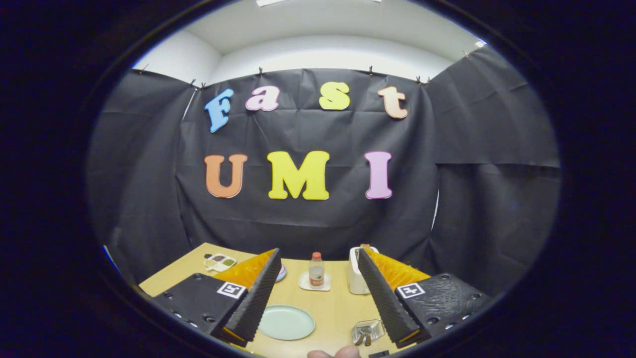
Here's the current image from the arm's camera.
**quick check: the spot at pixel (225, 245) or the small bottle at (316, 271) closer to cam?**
the small bottle at (316, 271)

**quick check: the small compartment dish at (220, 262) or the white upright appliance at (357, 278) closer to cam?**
the white upright appliance

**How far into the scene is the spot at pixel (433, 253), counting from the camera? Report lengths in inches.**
~28.9 inches

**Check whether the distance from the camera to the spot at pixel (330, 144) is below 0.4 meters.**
no

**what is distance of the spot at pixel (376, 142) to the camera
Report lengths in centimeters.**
~86.4 centimeters

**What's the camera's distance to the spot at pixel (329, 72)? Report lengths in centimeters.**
~82.5 centimeters

